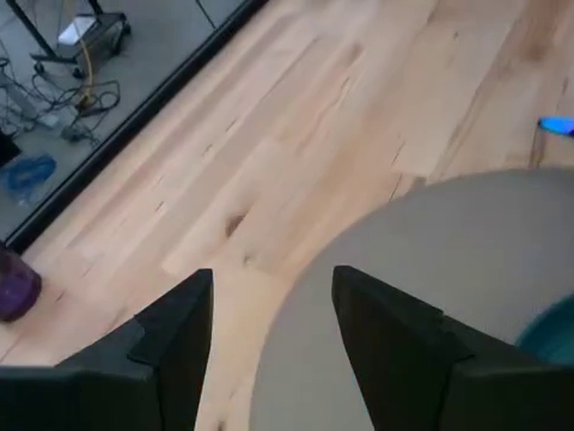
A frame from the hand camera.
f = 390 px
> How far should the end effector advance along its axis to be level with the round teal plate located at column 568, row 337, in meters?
I'd say 0.082 m.
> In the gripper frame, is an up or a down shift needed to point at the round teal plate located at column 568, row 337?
It's down in the gripper's frame.
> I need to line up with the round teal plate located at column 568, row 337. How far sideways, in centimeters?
17.2 cm right or so.
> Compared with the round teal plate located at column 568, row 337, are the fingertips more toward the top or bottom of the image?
The fingertips are nearer the top of the image than the round teal plate located at column 568, row 337.
